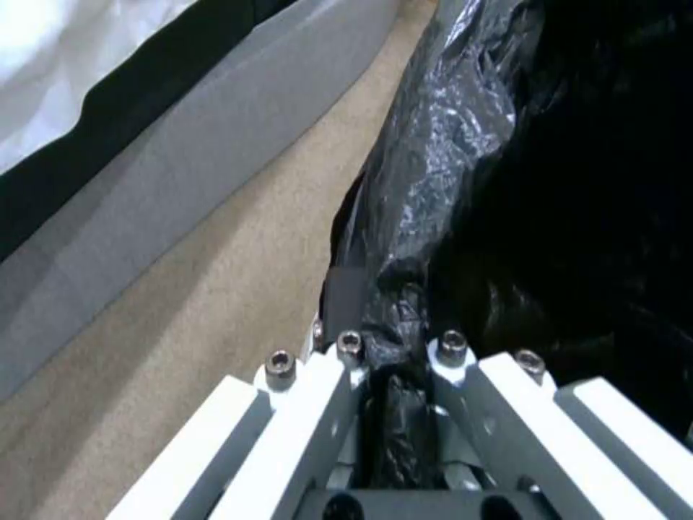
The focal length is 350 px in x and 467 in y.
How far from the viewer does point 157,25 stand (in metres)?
0.370

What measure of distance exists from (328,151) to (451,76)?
0.630 metres

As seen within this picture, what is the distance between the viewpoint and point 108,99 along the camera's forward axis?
357 millimetres

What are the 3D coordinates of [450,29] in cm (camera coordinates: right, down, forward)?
(3.5, -5.8, 11.8)

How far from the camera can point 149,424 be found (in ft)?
1.473

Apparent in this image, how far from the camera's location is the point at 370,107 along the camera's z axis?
31.71 inches

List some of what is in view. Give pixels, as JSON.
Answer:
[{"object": "crinkly bag", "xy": [393, 360]}]

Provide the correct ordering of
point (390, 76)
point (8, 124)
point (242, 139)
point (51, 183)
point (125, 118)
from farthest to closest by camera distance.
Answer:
point (390, 76) → point (242, 139) → point (125, 118) → point (51, 183) → point (8, 124)

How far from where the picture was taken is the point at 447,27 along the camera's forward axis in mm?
118

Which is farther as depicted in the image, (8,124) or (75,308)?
(75,308)

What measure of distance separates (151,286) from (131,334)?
64 mm

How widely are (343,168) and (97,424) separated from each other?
50.3 centimetres

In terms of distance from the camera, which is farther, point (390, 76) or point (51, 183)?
point (390, 76)

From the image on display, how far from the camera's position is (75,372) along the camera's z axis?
1.551 feet

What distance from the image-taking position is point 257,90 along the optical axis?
59.2cm

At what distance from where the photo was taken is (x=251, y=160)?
2.130 ft

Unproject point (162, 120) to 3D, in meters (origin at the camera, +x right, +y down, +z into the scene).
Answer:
(-0.247, -0.138, 0.465)

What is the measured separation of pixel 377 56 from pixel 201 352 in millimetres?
696
